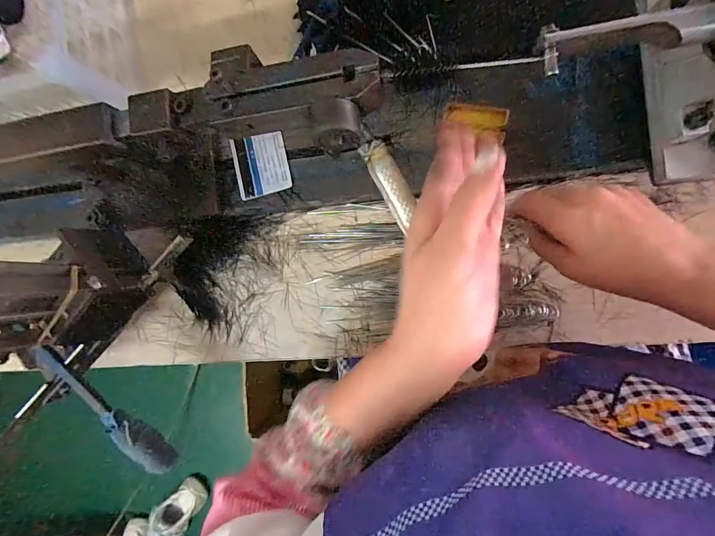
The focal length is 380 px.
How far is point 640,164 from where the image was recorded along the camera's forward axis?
1.027 ft

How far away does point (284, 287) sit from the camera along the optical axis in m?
0.411

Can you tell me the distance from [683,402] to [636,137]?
217 mm

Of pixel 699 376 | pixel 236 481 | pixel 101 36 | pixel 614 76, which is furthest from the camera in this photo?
pixel 101 36

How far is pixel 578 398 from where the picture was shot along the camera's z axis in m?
0.233

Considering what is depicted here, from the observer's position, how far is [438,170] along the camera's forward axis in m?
0.224

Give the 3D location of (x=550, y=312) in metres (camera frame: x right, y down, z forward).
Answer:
(0.186, 0.043, 0.365)

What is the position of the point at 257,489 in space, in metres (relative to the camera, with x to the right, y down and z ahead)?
(-0.070, 0.155, 0.265)

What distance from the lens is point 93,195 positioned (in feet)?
1.237

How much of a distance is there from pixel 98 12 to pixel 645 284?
56.3 centimetres

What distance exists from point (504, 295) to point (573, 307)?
6.4 cm

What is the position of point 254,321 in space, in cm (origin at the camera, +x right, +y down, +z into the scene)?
(-11.5, 5.9, 41.9)

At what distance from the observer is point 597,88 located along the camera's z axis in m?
0.314

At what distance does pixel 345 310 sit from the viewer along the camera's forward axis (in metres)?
0.401

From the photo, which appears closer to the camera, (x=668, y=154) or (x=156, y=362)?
(x=668, y=154)

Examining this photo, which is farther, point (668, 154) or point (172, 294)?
point (172, 294)

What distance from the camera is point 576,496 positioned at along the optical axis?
0.155 m

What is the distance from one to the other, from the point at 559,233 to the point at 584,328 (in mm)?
136

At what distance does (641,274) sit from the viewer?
0.254 metres

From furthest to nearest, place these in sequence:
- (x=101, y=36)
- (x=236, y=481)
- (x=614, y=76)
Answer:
1. (x=101, y=36)
2. (x=614, y=76)
3. (x=236, y=481)

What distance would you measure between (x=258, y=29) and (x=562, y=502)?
47.7cm

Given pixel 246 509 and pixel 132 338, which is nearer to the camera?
pixel 246 509

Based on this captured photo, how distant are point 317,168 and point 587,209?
0.759 feet
